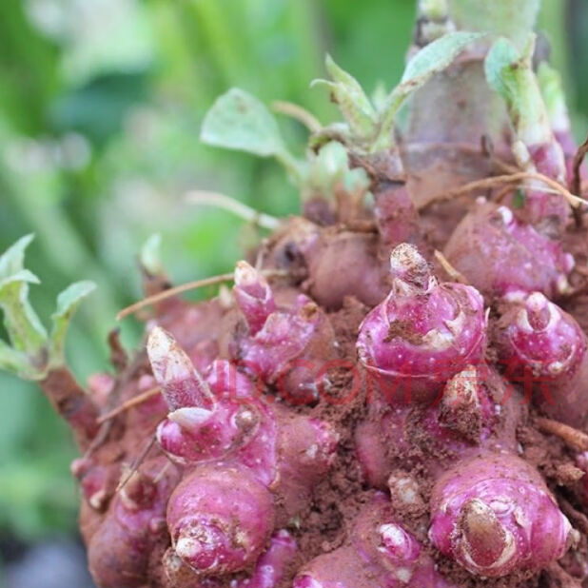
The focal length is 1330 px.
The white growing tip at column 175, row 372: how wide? roughly 0.4 inches
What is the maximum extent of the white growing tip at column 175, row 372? Maybe 0.9 inches.
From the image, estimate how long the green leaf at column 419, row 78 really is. Approximately 1.5 inches.
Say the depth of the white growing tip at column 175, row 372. About 13.0 inches from the camera.
